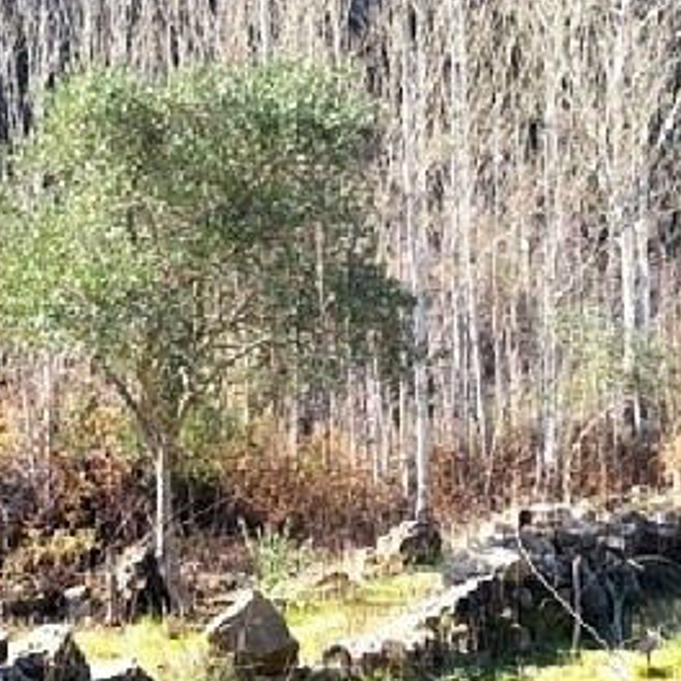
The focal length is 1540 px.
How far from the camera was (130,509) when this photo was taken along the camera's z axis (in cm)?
1434

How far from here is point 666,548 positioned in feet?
37.5

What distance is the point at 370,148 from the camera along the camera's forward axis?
11.1 metres

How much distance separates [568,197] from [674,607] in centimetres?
1143

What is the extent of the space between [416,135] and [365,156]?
658cm

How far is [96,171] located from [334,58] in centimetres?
820

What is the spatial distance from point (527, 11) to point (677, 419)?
6579mm

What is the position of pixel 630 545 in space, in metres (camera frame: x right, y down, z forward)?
(1.98, 1.40, 11.07)

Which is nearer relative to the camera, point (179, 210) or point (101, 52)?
point (179, 210)

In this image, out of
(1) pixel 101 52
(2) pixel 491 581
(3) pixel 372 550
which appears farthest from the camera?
(1) pixel 101 52

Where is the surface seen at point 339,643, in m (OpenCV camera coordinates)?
(-0.02, 1.65, 8.63)

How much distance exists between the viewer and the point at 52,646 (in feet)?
22.0

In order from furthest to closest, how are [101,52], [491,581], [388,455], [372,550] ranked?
[101,52] → [388,455] → [372,550] → [491,581]

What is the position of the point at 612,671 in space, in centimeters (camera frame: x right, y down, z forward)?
(142, 174, 854)

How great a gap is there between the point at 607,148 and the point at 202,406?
1037 cm

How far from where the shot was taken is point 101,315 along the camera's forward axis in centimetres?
955

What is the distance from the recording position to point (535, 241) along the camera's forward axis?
23.0 m

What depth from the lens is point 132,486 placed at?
14823mm

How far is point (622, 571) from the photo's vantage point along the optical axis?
10.6 m

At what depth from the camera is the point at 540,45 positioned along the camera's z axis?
20996mm

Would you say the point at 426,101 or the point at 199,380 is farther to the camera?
the point at 426,101

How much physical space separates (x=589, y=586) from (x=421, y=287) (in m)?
5.31

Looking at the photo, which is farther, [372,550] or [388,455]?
[388,455]
